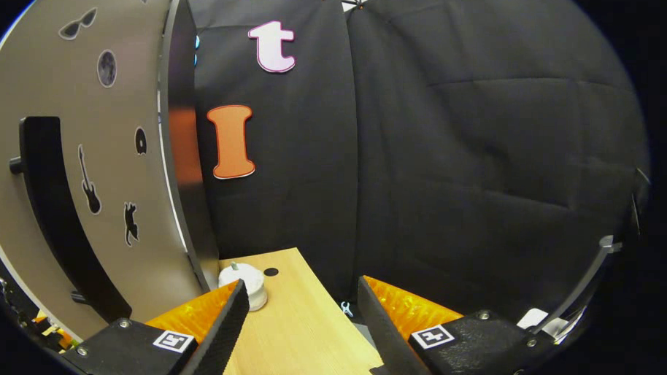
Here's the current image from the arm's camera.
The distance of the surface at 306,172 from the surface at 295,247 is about 16 centimeters.
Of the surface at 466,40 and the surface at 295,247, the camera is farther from the surface at 295,247.
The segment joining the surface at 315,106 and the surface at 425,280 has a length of 39 centimeters.
